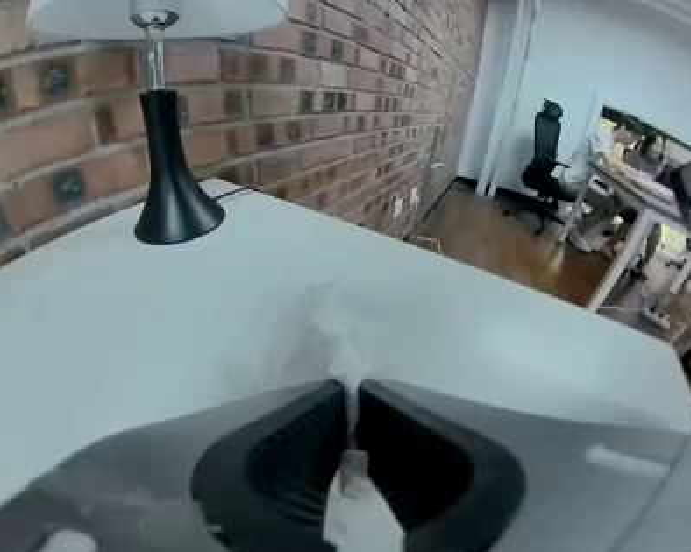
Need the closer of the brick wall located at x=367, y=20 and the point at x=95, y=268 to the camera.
the point at x=95, y=268
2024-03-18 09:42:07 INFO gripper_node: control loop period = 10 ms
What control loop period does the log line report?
The log line reports a control loop period of 10 ms.
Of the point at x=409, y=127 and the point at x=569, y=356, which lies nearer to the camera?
the point at x=569, y=356
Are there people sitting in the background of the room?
Yes, there are people sitting in the background.
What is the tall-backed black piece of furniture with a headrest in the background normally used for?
It is an office chair, normally used for sitting on while working at a desk.
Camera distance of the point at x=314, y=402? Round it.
around 9cm
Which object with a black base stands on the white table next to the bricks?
A lamp stands on the white table next to the bricks.
